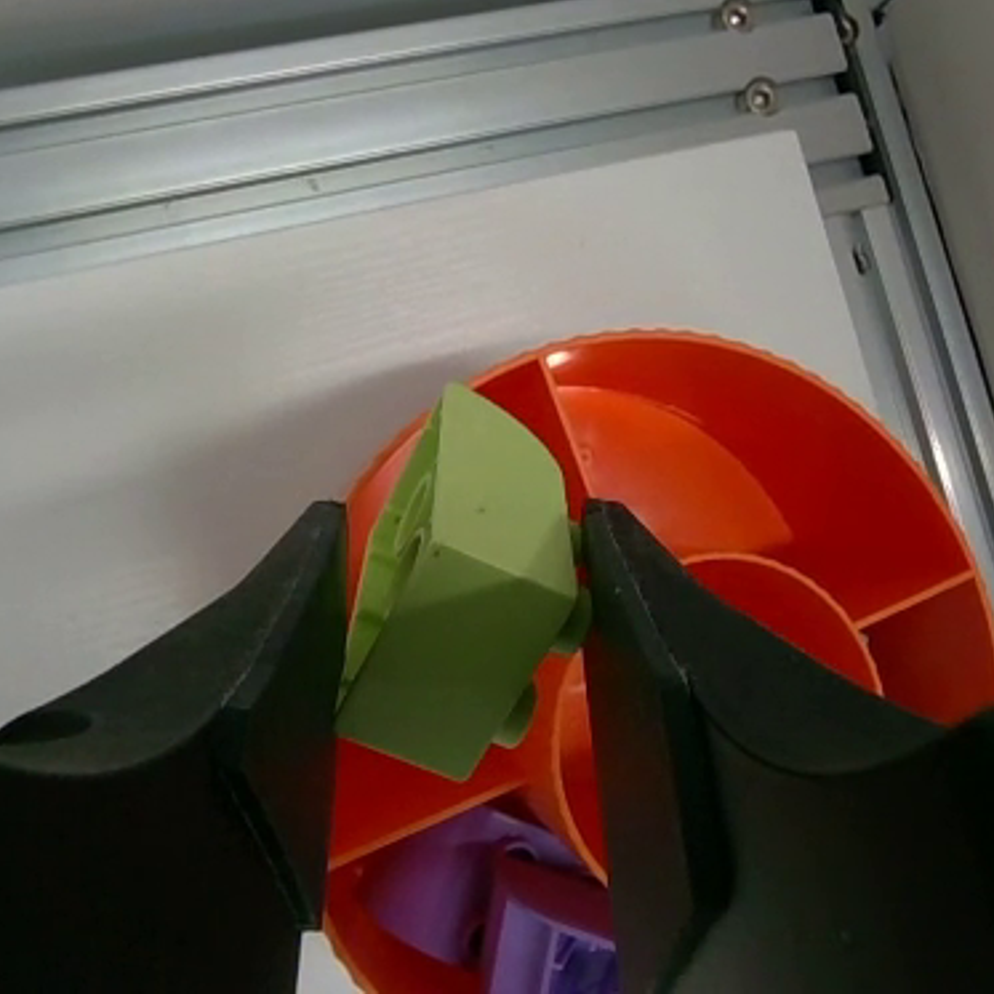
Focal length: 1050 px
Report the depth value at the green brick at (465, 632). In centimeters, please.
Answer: 12.6 centimeters
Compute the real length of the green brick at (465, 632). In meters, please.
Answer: 0.047 meters
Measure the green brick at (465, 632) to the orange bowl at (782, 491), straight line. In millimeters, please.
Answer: 161 millimeters
